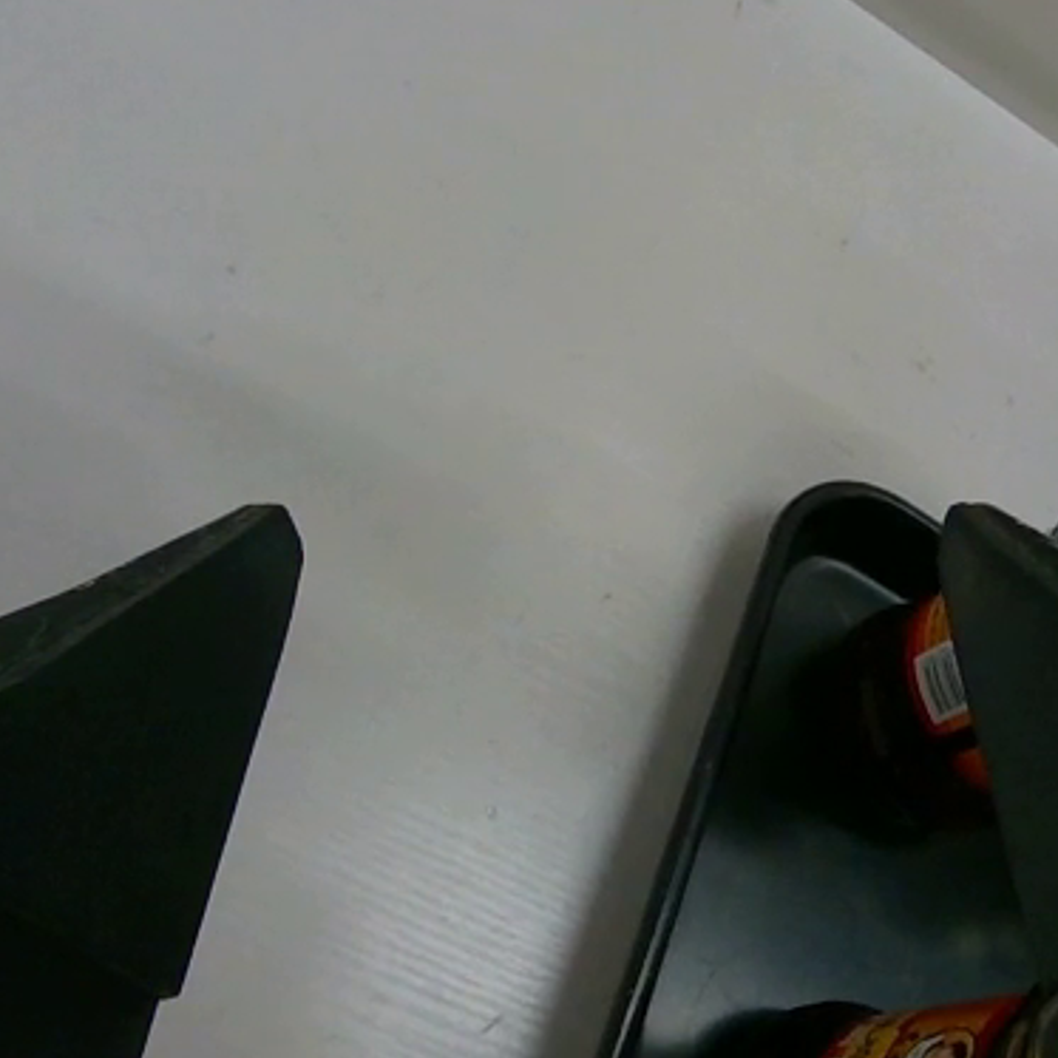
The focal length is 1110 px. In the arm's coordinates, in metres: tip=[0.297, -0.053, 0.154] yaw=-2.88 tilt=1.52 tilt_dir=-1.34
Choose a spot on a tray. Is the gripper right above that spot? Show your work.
Tray: at (778, 909)
Spot straight below the gripper: (327, 807)
Offset right in the image ≈ 0.120 m
Offset up in the image ≈ -0.010 m
Image right, in the arm's axes = (cos(yaw), sin(yaw)) = (cos(-2.88), sin(-2.88)) = (-0.966, -0.259)
Image up, in the arm's axes = (-sin(yaw), cos(yaw)) = (0.259, -0.966)
Move = offset right × image right + offset up × image up = 0.120 × (-0.966, -0.259) + (-0.010) × (0.259, -0.966) = (-0.119, -0.021) m
Target = tip + move = (0.297, -0.053) + (-0.119, -0.021) = (0.178, -0.074) m
Length of the move = √((-0.119)² + (-0.021)²) = 0.121 m
Lined up (within 0.02 m)? 0.121 ≥ 0.02, so no
